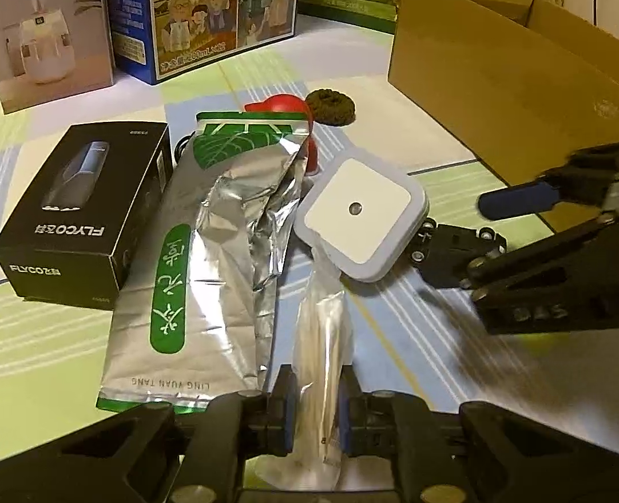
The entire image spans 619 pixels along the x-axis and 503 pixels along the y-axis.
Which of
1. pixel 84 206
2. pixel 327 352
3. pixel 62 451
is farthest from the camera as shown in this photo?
pixel 84 206

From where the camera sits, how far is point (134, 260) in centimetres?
21.1

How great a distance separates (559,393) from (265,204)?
0.650ft

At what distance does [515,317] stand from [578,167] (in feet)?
0.375

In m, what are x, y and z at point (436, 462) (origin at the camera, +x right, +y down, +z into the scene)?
(0.023, 0.038, 0.068)

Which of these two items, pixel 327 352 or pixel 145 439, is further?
pixel 327 352

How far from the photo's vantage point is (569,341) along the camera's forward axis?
22.3 centimetres

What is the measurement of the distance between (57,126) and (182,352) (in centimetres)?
29.5

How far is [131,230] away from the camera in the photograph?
0.714 ft

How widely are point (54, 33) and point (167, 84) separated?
0.137m

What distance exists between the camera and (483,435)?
0.075 m

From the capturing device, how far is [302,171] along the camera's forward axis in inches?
10.20

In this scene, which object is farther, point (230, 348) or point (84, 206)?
point (84, 206)

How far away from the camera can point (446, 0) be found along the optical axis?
315 mm

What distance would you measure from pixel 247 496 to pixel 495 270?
0.476ft

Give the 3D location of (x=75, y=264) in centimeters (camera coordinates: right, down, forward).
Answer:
(-12.0, 0.5, 19.5)

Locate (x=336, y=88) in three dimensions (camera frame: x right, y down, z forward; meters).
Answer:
(0.027, -0.168, 0.418)

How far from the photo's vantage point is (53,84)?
365 mm

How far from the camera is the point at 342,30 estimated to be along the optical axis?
55.3 centimetres

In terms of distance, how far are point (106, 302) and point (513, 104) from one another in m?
0.314

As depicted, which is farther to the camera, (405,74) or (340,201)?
(405,74)

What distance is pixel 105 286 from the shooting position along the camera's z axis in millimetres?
206

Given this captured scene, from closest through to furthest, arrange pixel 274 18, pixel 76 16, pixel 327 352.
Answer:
pixel 327 352 < pixel 76 16 < pixel 274 18
